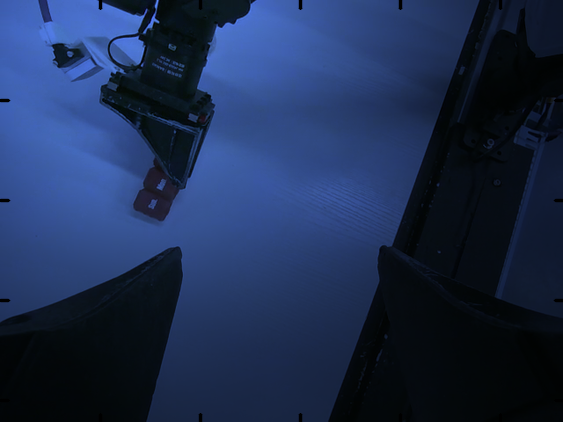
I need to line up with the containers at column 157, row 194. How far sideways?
15.2 cm left

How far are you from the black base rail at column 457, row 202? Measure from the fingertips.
Approx. 39.4 cm

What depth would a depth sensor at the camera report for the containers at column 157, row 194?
Approx. 41.5 cm

